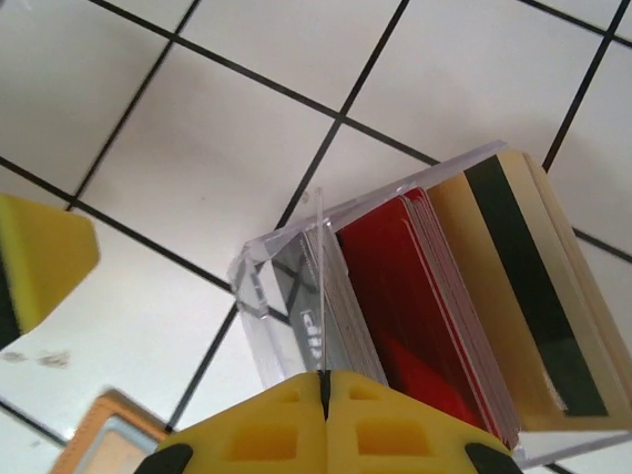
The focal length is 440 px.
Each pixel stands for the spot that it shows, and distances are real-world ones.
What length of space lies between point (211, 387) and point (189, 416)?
1.7cm

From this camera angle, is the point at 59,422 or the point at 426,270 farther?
the point at 59,422

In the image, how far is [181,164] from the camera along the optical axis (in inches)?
8.66

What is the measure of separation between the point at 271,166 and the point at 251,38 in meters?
0.071

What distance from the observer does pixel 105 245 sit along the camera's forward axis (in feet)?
0.709

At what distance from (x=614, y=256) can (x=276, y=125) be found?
17.3 centimetres

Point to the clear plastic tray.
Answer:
(260, 282)

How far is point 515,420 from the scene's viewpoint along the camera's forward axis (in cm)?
13.8

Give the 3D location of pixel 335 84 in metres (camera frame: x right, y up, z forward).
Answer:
(0.010, 0.077, 0.222)

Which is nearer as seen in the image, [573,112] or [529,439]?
[529,439]

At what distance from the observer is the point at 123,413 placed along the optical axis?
0.203 meters

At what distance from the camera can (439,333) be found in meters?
0.142

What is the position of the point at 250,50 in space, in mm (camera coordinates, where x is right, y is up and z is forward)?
(-34, 97, 227)

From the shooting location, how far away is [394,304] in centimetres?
15.2

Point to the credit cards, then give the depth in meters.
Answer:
(428, 310), 0.143 meters

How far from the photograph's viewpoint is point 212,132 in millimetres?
222

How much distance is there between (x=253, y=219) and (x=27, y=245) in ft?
0.375

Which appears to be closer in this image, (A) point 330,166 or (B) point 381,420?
(B) point 381,420

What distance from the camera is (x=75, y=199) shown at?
220 mm
